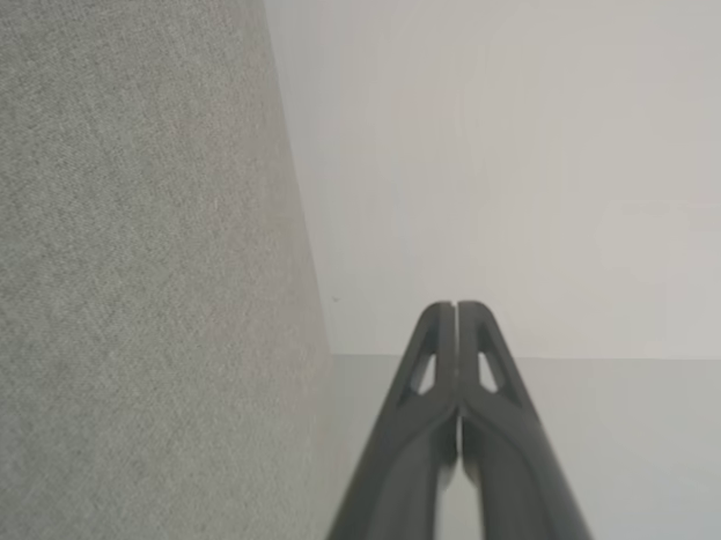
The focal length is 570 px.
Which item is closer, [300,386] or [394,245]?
[300,386]

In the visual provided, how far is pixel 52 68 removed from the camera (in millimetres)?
194

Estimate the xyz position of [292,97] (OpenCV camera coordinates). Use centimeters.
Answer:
(-7.0, -18.1, 60.4)

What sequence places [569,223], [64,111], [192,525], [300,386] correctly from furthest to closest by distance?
[569,223] → [300,386] → [192,525] → [64,111]

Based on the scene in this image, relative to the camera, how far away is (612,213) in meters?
0.59

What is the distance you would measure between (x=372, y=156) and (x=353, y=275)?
0.17 metres

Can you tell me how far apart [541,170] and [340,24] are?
0.837ft

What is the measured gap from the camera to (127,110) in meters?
0.23

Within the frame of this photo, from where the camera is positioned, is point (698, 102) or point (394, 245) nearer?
point (698, 102)

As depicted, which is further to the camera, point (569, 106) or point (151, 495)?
point (569, 106)

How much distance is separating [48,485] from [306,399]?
9.91 inches

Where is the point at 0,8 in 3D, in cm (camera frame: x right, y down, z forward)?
(-10.3, -7.6, 17.5)

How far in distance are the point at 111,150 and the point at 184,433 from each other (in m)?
0.12

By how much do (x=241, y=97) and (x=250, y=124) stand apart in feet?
0.06

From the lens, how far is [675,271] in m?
0.61

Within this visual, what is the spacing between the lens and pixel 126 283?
0.23 m

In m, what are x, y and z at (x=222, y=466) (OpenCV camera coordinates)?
(-0.066, 0.096, 0.302)

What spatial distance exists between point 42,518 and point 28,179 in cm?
10.5

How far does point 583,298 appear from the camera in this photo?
26.17 inches

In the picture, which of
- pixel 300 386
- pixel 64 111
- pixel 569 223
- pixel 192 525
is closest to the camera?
pixel 64 111

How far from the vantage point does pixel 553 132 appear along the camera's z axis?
558 mm

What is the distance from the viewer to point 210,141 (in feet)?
0.95

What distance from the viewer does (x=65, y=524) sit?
0.21 metres
